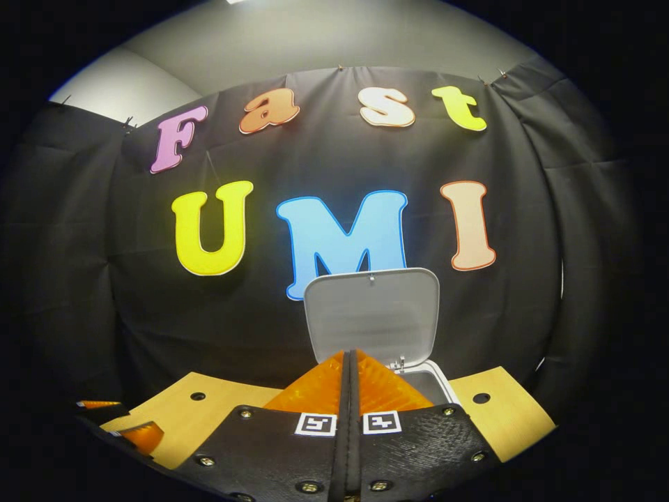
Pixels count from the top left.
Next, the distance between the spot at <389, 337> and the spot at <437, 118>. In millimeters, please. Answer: ~737 mm
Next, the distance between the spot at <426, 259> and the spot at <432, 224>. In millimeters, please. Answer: ~109 mm
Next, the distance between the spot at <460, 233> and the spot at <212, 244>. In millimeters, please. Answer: ~712 mm
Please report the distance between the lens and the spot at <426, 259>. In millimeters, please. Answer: ~558 mm
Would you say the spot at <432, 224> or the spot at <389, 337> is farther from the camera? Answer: The spot at <432, 224>
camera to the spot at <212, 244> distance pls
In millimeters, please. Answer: ~581 mm
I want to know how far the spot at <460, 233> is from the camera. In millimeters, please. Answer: ~552 mm
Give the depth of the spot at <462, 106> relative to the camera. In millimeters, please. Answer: ~534 mm
